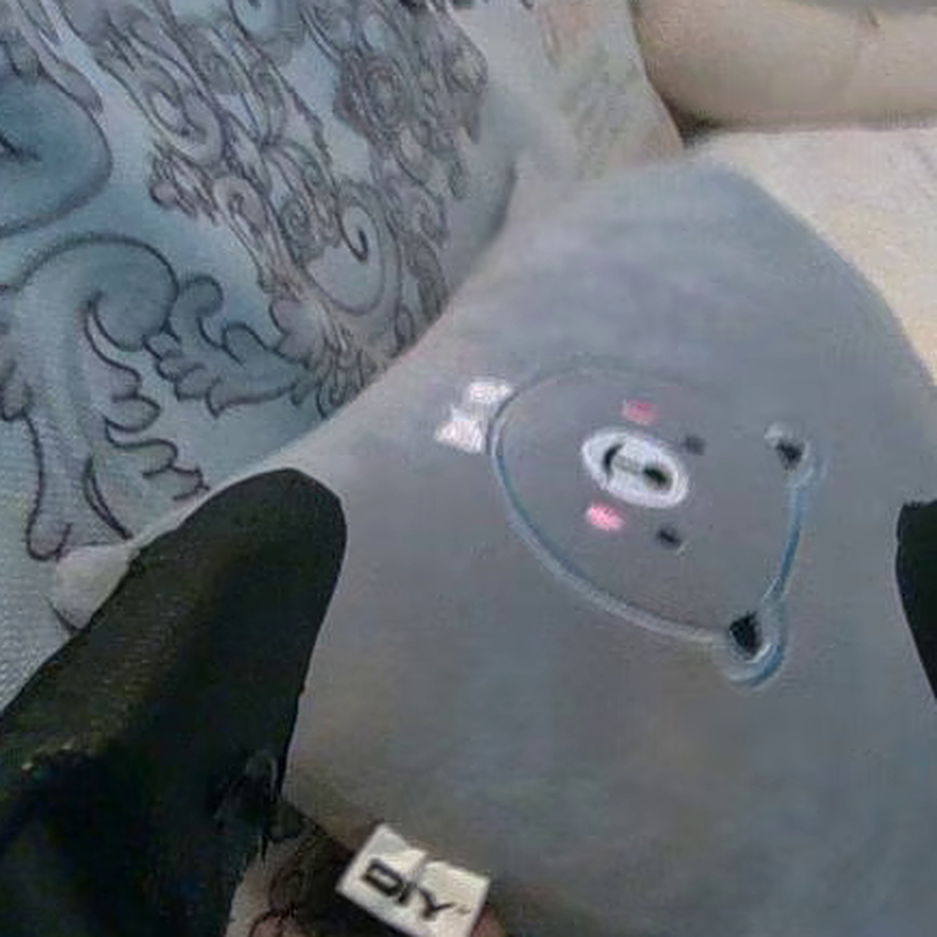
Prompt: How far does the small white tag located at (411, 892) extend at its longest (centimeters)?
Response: ~2.9 cm

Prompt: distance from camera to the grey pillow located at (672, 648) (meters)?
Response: ~0.197 m

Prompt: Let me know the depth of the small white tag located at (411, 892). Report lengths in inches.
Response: ~7.1 in

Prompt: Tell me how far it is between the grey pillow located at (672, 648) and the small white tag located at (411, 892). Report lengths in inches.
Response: ~2.9 in

